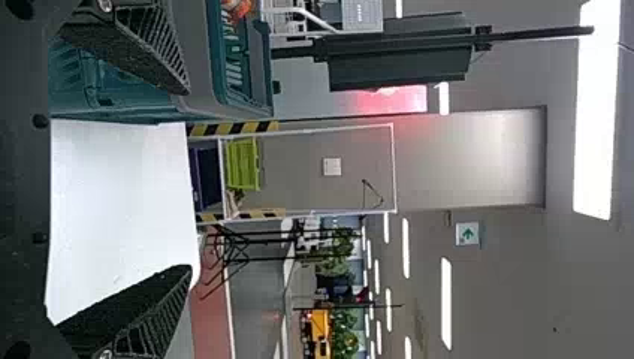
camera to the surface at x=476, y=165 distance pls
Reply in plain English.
The surface at x=476, y=165 is at a depth of 2.34 m.
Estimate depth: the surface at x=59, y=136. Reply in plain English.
The surface at x=59, y=136 lies at roughly 0.42 m from the camera.
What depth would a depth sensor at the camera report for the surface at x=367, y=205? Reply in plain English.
Seen from the camera, the surface at x=367, y=205 lies at a depth of 2.39 m.
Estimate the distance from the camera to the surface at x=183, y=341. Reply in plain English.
From the look of it, the surface at x=183, y=341 is 2.38 m from the camera.
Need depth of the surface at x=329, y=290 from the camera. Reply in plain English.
From the look of it, the surface at x=329, y=290 is 6.85 m from the camera.
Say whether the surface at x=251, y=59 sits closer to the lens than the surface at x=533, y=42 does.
Yes.
